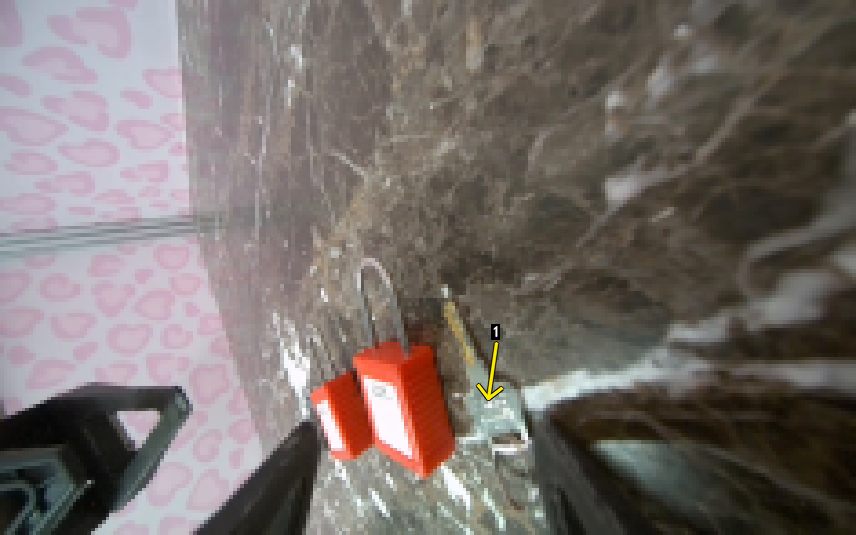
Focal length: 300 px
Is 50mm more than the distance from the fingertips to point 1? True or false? True.
